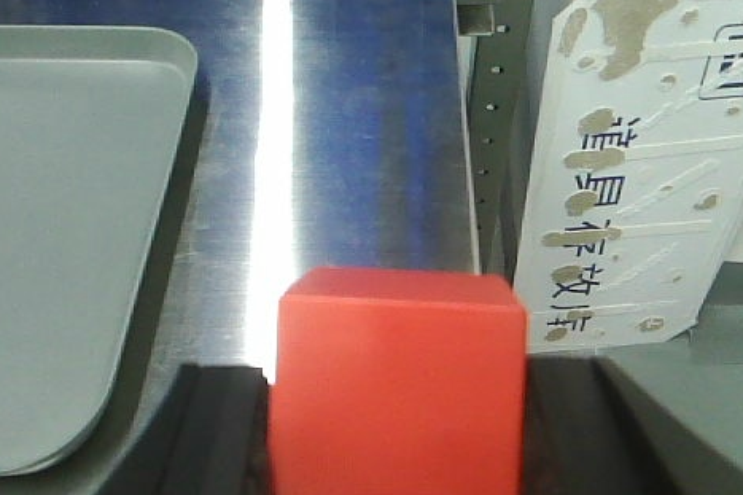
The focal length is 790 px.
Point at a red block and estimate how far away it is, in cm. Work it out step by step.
Position in the image: (398, 393)
Edges: (271, 403), (520, 415)
Size in pixels = √((520 - 271)² + (415 - 403)²) = 249 px
Actual size ≈ 3.3 cm
Distance = focal length · actual size / size in pixels = 790 · 3.3 / 249 = 10.5 cm
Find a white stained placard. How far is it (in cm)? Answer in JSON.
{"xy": [684, 56], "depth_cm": 85.2}
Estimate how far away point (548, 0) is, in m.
0.847
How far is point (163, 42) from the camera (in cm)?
41.4
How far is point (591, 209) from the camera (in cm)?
100.4
